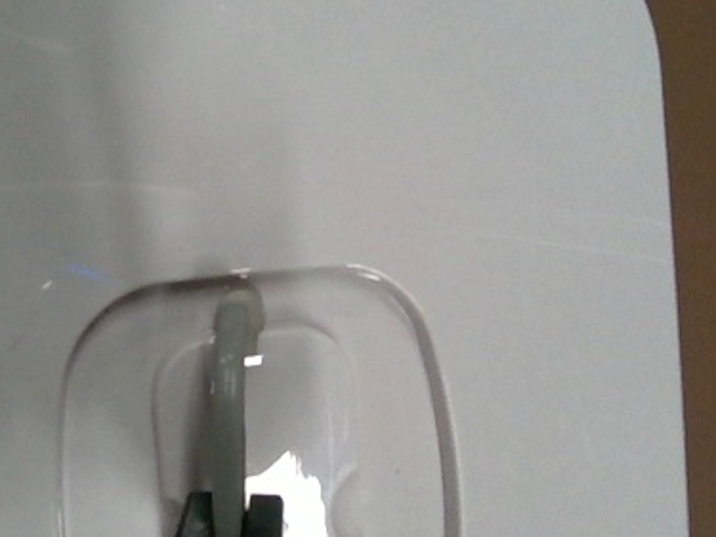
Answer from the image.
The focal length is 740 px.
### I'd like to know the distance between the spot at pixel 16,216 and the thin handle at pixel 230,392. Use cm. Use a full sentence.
The spot at pixel 16,216 and the thin handle at pixel 230,392 sit about 5.9 centimetres from each other.

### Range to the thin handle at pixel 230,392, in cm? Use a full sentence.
The camera is separated from the thin handle at pixel 230,392 by 15.6 centimetres.

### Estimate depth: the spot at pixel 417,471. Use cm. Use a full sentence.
The spot at pixel 417,471 lies at roughly 18.6 centimetres from the camera.

